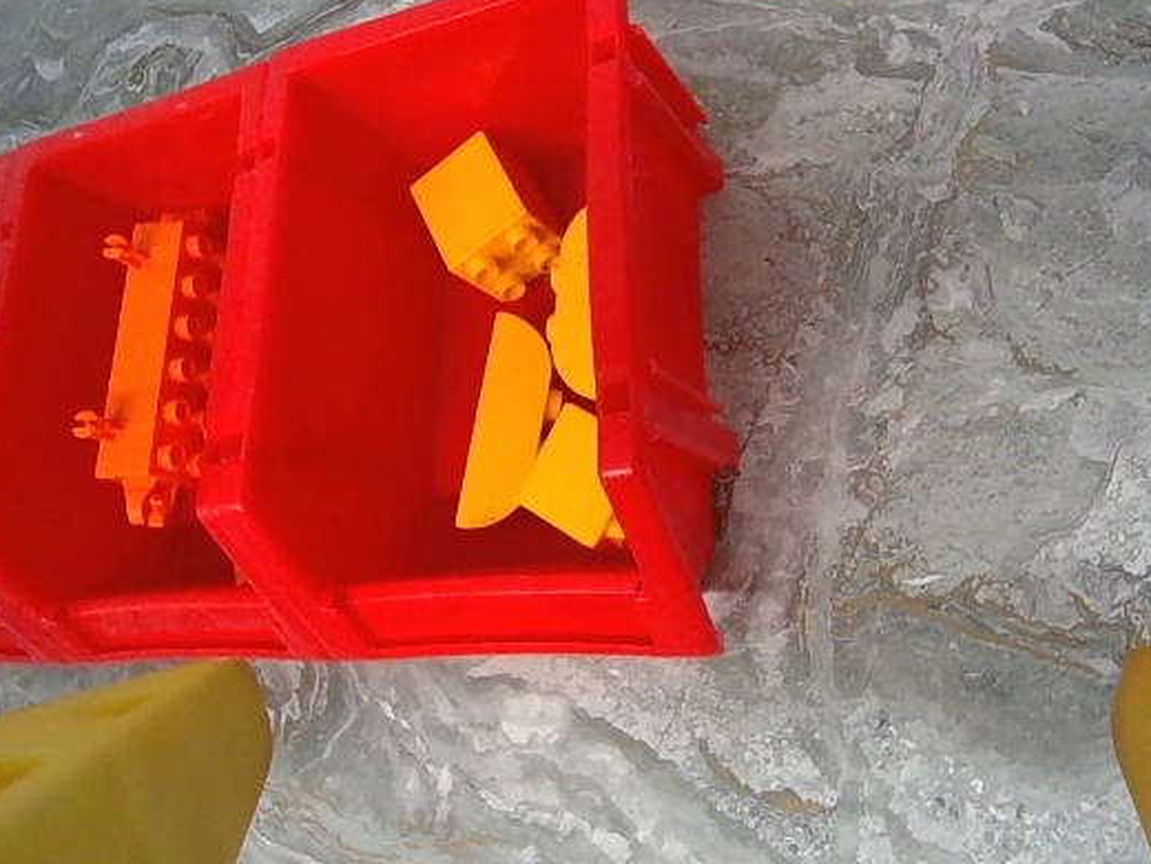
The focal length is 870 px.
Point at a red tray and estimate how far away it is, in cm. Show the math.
Position in the image: (317, 550)
Edges: (349, 29), (353, 656)
Span in the image = √((353 - 349)² + (656 - 29)²) = 627 px
Actual span ≈ 18.2 cm
Distance = focal length × actual span / span in the image = 870 × 18.2 / 627 = 25.3 cm
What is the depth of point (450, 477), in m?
0.29
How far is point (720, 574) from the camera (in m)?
0.25
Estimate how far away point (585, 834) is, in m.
0.25
